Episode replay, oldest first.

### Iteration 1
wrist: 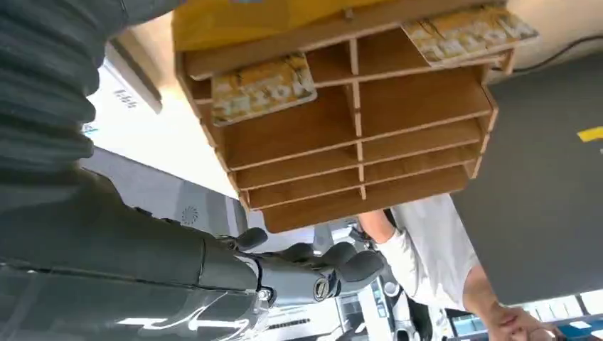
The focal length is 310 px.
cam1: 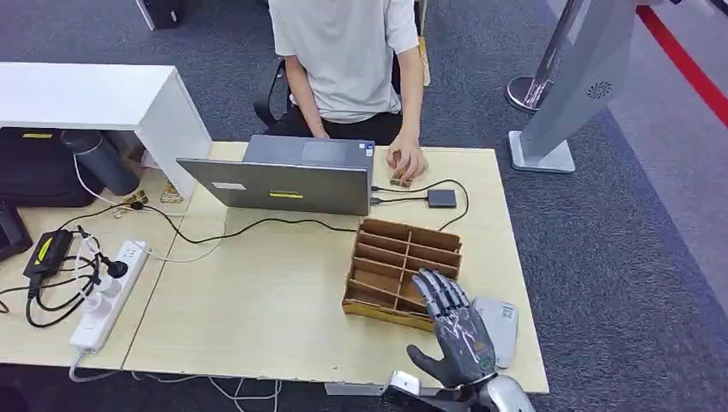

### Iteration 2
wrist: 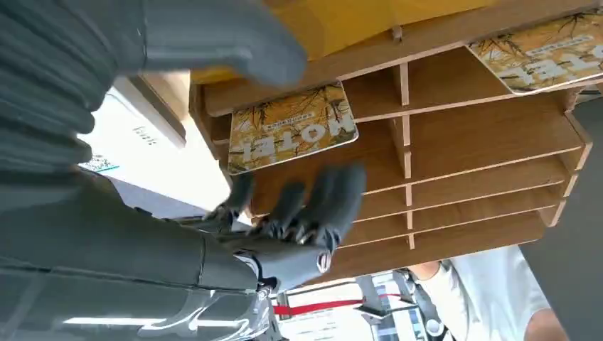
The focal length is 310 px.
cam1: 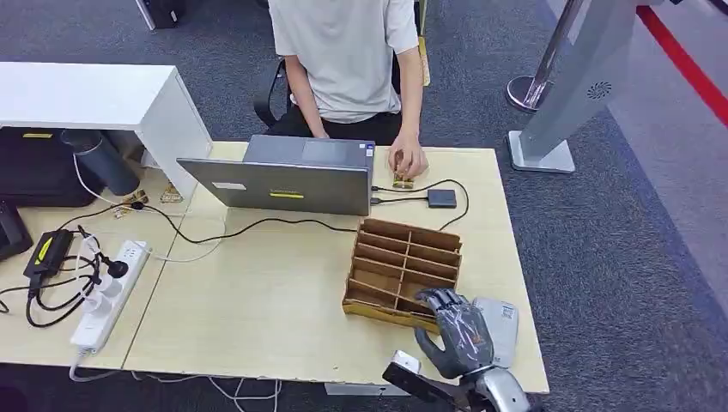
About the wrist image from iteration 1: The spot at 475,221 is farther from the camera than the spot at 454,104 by 8.1 cm.
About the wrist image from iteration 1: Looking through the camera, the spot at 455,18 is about 16.7 cm away.
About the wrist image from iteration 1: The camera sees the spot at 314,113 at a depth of 23.9 cm.
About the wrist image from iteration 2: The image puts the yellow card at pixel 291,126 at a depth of 13.2 cm.
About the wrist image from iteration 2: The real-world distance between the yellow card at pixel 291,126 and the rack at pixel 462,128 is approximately 12.3 cm.
